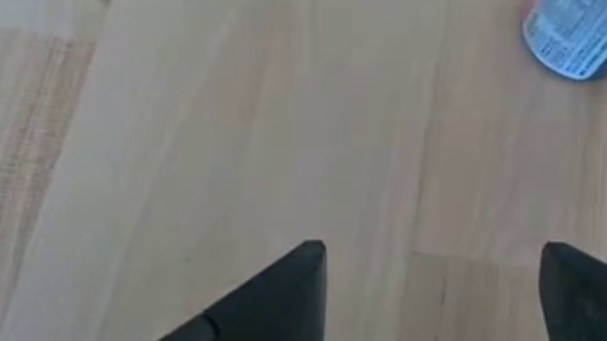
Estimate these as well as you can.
the spot at pixel (448, 306) camera distance - 5 inches
the spot at pixel (474, 237) depth - 6 inches
camera range to the spot at pixel (338, 20) - 6 inches
the spot at pixel (192, 123) depth estimate - 6 inches
the spot at pixel (586, 183) camera range - 6 inches
estimated depth of the spot at pixel (563, 142) - 6 inches
